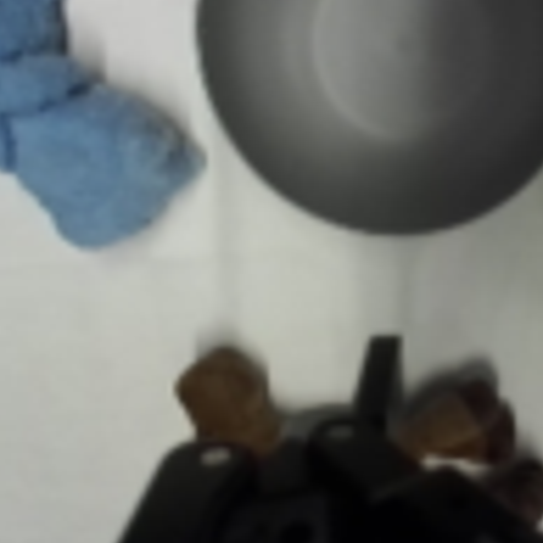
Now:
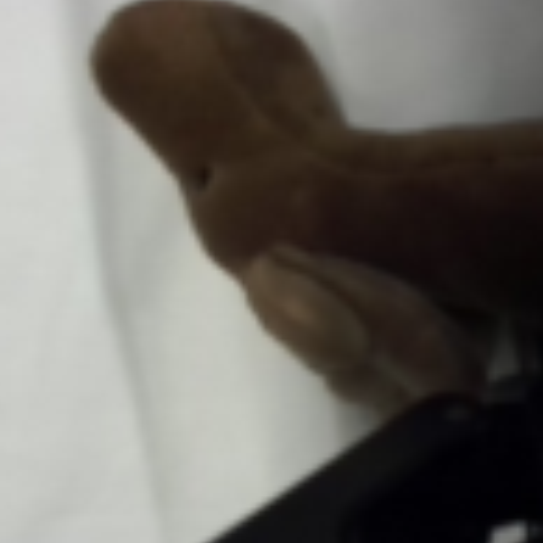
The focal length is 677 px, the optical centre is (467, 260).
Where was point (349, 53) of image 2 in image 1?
[249, 352]
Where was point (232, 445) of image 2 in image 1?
hidden
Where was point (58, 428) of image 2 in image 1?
[85, 489]
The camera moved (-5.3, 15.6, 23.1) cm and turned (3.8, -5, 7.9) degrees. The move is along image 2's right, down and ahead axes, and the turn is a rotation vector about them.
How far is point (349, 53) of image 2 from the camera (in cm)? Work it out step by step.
In image 1: (249, 352)
Lens distortion: small
Corrected for the turn = (249, 352) rotated by (-3.8, 5, -7.9) degrees = (328, 420)
Parallax in y = 420 − 53 = 367 px
Pixels from centre = 420 − 260 = 160 px
Depth = (focal length × move down − pixels from centre × move ahead) ÷ parallax = (677 × 15.6 − 160 × 23.1) ÷ 367 = (10561.2 − 3696) ÷ 367 = 6865.2 ÷ 367 = 18.7 cm
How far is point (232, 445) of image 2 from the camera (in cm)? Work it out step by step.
In image 1: hidden, so can't triangulate
Depth ≈ 21.8 cm
